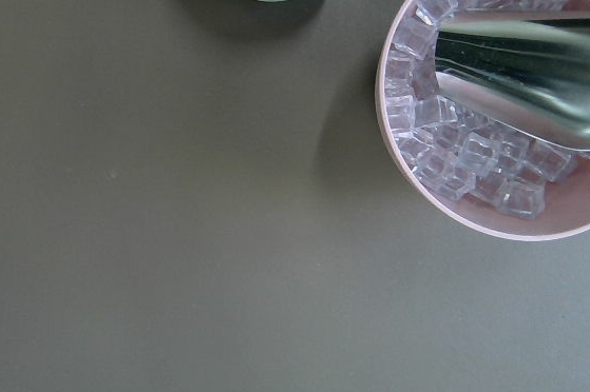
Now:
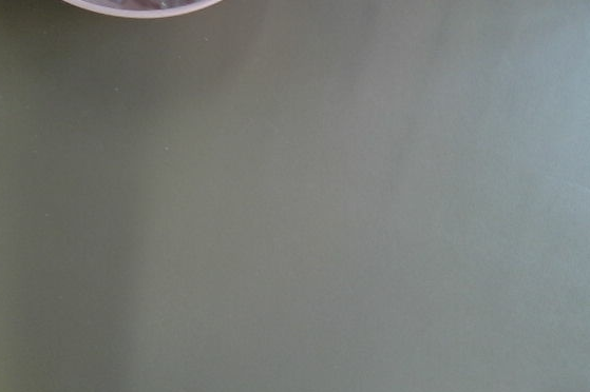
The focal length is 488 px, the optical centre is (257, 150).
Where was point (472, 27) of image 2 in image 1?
out of view
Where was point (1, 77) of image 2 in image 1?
[303, 226]
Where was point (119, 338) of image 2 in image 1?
out of view
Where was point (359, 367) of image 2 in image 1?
out of view
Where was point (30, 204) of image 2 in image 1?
[319, 344]
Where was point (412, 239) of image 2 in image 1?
out of view
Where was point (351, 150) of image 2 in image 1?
out of view
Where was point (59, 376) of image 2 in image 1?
out of view
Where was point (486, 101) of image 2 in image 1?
out of view
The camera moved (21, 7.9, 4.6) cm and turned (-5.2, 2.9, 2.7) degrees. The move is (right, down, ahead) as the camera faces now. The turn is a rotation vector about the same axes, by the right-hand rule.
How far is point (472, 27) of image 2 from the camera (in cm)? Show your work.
Match in image 1: out of view, so can't triangulate
Depth by eye ≈ 38.9 cm
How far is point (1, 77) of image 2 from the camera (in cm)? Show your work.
Match in image 1: (303, 226)
Lens distortion: small
Without the rotation = (303, 226) rotated by (5.2, -2.9, -2.7) degrees = (280, 179)
Parallax in x = 280 - 1 = 279 px
Pixels from centre = 280 - 257 = 23 px
Depth = (focal length · move right - pixels from centre · move ahead) / parallax = (488 · 21 - 23 · 4.6) / 279 = (10248 - 105.8) / 279 = 10142.2 / 279 = 36.4 cm
